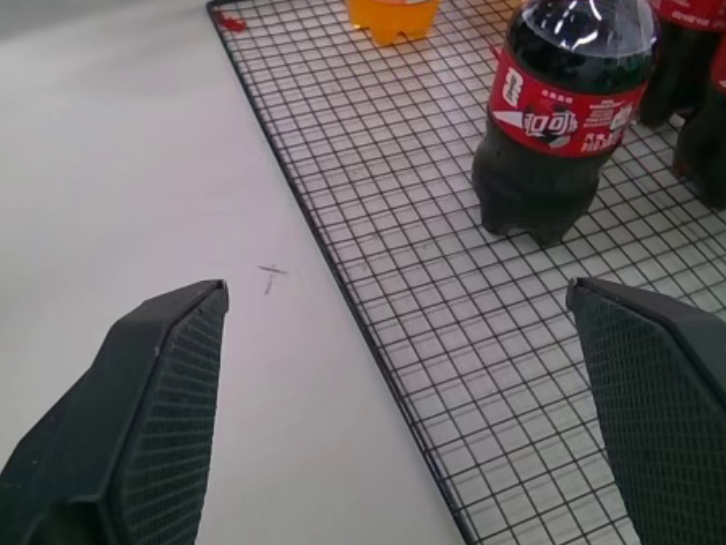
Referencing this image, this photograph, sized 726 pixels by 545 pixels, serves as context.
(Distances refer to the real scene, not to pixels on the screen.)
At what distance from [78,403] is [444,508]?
0.666 ft

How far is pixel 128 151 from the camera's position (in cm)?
35.4

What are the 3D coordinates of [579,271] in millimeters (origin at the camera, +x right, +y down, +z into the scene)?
(107, -1, 321)

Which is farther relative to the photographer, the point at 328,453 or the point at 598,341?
the point at 328,453

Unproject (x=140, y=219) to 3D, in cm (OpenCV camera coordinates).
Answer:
(-11.4, -2.7, 32.4)

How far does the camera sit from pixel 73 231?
317 millimetres

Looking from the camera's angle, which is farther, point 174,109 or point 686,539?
point 174,109

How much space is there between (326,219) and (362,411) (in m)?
0.108

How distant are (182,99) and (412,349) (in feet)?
0.704

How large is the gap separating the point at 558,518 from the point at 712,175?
7.93 inches

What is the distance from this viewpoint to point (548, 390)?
27.9 cm

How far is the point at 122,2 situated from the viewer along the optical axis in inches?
17.53

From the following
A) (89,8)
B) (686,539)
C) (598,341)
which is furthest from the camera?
(89,8)

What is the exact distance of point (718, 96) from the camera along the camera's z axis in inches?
12.10

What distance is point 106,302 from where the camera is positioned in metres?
0.292

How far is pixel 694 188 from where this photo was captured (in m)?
0.361

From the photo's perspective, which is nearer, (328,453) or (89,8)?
(328,453)

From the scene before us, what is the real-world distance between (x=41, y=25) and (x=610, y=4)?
36.9cm

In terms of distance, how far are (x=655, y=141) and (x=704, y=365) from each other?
1.154ft

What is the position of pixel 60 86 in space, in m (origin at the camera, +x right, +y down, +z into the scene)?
(-0.187, -0.115, 0.386)

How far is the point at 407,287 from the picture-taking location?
0.308 m

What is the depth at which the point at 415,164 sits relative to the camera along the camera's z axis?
1.187 feet

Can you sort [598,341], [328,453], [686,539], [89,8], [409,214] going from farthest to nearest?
[89,8], [409,214], [328,453], [598,341], [686,539]
